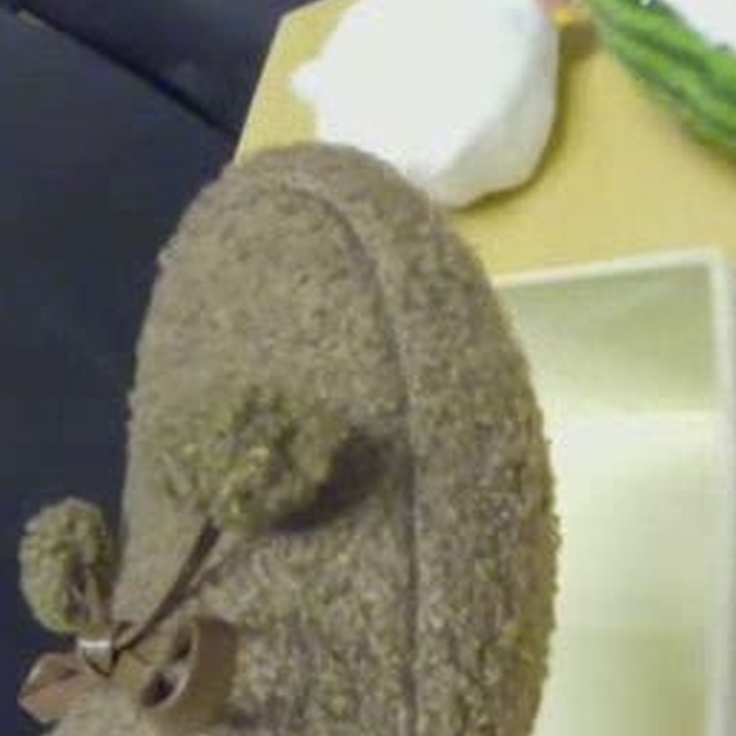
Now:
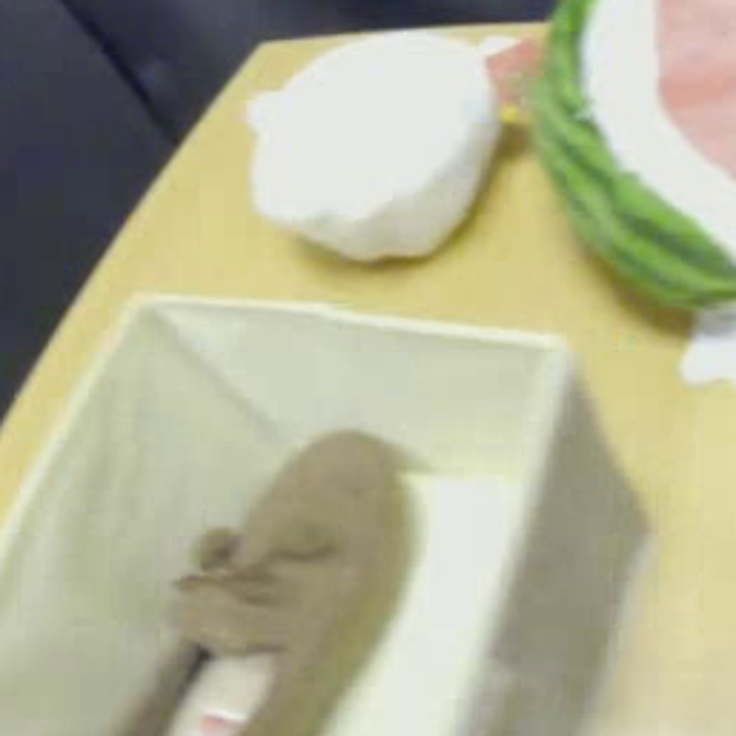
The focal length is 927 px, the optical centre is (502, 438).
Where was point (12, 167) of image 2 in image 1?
[79, 205]
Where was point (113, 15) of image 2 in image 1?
[121, 32]
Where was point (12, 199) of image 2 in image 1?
[91, 235]
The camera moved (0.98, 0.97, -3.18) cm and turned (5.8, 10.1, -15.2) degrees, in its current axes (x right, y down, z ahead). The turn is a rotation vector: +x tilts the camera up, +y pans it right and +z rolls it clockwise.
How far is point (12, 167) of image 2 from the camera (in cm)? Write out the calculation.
Same point in image 1: (79, 205)
Lens distortion: too large to triangulate
Estimated depth ≈ 89.8 cm
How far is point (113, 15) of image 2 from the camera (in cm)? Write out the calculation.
Same point in image 1: (121, 32)
Lens distortion: too large to triangulate
Estimated depth ≈ 86.6 cm
